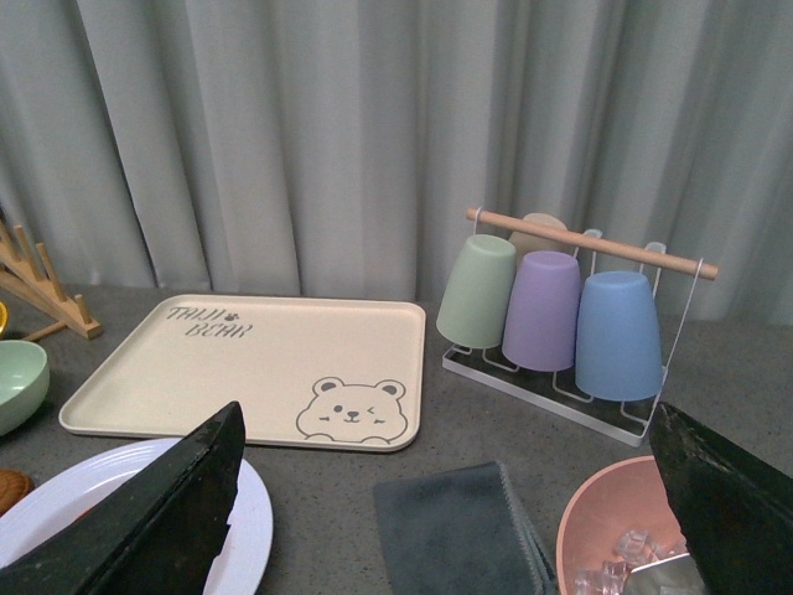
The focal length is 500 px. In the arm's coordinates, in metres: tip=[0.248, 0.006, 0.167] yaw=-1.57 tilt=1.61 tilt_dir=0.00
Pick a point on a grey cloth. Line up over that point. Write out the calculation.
Grey cloth: at (452, 527)
Where the gripper would land: below the image
Gap right in the image ~ 0.030 m
Gap up in the image ~ 0.191 m
Image right, in the arm's axes = (cos(yaw), sin(yaw)) = (cos(-1.57), sin(-1.57)) = (0.001, -1.000)
Image up, in the arm's axes = (-sin(yaw), cos(yaw)) = (1.000, 0.001)
Move = gap right * image right + gap up * image up = 0.030 * (0.001, -1.000) + 0.191 * (1.000, 0.001) = (0.191, -0.030) m
Target = tip + move = (0.248, 0.006) + (0.191, -0.030) = (0.439, -0.024) m
Distance to move = sqrt(0.191**2 + (-0.030)**2) = 0.193 m
Lined up before moving (within 0.02 m)? 0.193 >= 0.02, so no
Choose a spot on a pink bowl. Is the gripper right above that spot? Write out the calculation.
Pink bowl: at (607, 522)
Where the gripper would land: below the image
Gap right in the image ~ 0.136 m
Gap up in the image ~ 0.159 m
Image right, in the arm's axes = (cos(yaw), sin(yaw)) = (cos(-1.57), sin(-1.57)) = (0.001, -1.000)
Image up, in the arm's axes = (-sin(yaw), cos(yaw)) = (1.000, 0.001)
Move = gap right * image right + gap up * image up = 0.136 * (0.001, -1.000) + 0.159 * (1.000, 0.001) = (0.159, -0.136) m
Target = tip + move = (0.248, 0.006) + (0.159, -0.136) = (0.407, -0.130) m
Distance to move = sqrt(0.159**2 + (-0.136)**2) = 0.209 m
Lined up (within 0.02 m)? 0.209 >= 0.02, so no
